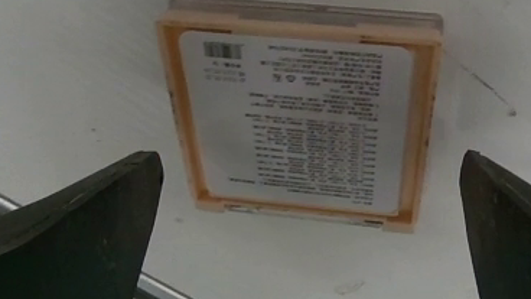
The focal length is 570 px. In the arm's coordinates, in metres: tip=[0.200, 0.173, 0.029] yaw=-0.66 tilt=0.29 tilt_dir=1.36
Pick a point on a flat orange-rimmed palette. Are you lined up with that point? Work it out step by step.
Flat orange-rimmed palette: at (297, 116)
Going straight down, the gripper lands at: (315, 142)
Offset right in the picture ~ -0.005 m
Offset up in the picture ~ 0.009 m
Picture right, in the arm's axes = (cos(yaw), sin(yaw)) = (cos(-0.66), sin(-0.66)) = (0.790, -0.613)
Picture up, in the arm's axes = (-sin(yaw), cos(yaw)) = (0.613, 0.790)
Move = offset right * picture right + offset up * picture up = -0.005 * (0.790, -0.613) + 0.009 * (0.613, 0.790) = (0.002, 0.010) m
New position = tip + move = (0.200, 0.173) + (0.002, 0.010) = (0.202, 0.183) m
Distance to move = sqrt(0.002**2 + 0.010**2) = 0.010 m
Lined up (within 0.02 m)? 0.010 < 0.02, so yes
